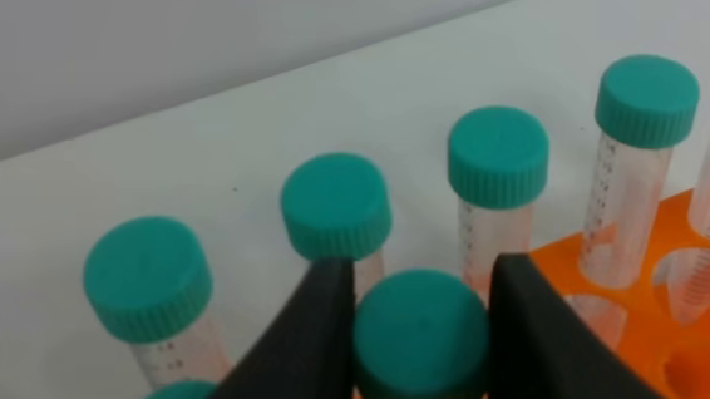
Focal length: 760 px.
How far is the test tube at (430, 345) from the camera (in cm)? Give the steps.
Physical span ≈ 1.9 cm
Opposite edges: (354, 345), (488, 345)
Span in pixels = 488 − 354 = 134 px
Distance = focal length × physical span / span in pixels = 760 × 1.9 / 134 = 10.8 cm
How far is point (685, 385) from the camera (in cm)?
21.0
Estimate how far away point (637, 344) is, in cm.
21.2
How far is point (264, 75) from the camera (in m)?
0.388
